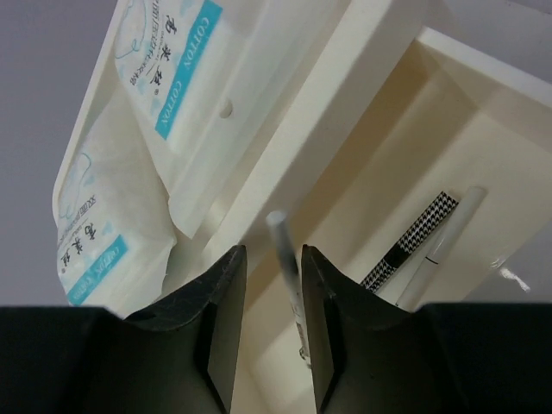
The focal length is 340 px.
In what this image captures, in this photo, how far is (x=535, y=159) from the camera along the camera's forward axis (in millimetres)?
143

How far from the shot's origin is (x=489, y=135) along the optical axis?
0.16m

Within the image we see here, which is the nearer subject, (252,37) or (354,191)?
(252,37)

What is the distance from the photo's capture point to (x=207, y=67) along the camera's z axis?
137mm

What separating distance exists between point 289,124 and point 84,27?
1.029 ft

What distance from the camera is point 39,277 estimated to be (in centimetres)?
50.7

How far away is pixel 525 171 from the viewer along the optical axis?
0.14 m

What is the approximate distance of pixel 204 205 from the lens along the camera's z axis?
0.495 ft

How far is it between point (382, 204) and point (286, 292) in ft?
0.30

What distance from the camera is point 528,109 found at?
108 millimetres

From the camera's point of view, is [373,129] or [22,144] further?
[22,144]

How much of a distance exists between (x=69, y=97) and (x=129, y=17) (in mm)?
231

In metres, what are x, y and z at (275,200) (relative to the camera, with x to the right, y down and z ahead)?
(0.001, -0.002, 0.137)

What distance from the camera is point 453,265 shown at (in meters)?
0.16

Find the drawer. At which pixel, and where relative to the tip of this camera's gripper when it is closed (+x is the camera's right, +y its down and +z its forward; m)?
[448,112], offset (0.089, -0.068, 0.022)

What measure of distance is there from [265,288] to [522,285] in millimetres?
158

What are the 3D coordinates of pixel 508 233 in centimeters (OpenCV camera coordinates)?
(10.3, 1.2, 14.7)

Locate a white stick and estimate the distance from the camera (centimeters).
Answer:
(280, 228), 14.2 centimeters

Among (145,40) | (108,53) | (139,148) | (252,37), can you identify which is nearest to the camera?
(252,37)
